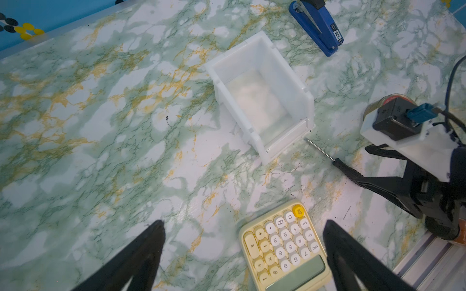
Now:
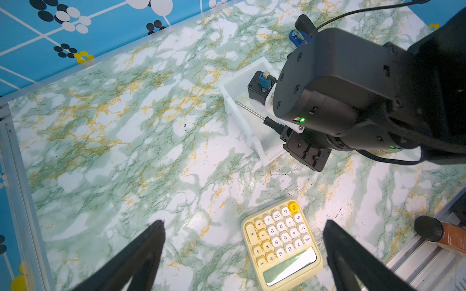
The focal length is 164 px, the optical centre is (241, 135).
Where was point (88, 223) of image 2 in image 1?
[48, 244]
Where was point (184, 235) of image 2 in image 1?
[171, 250]
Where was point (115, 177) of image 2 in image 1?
[80, 186]
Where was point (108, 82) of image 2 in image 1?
[64, 65]
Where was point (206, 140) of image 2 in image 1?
[194, 135]
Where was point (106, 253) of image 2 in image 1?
[74, 279]
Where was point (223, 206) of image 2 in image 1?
[216, 213]
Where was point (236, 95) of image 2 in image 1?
[229, 80]
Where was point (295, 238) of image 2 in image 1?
[301, 246]
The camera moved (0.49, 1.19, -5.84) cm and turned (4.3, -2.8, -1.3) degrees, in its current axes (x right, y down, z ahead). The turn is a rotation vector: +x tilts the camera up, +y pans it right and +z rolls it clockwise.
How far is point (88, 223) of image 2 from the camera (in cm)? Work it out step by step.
Same point in image 1: (48, 244)
Lens distortion: small, but non-square pixels can throw off triangulation
Depth by eye ~ 31.2 cm
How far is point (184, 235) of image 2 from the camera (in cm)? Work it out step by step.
Same point in image 1: (171, 250)
Lens distortion: small, but non-square pixels can throw off triangulation
Depth by eye ~ 31.8 cm
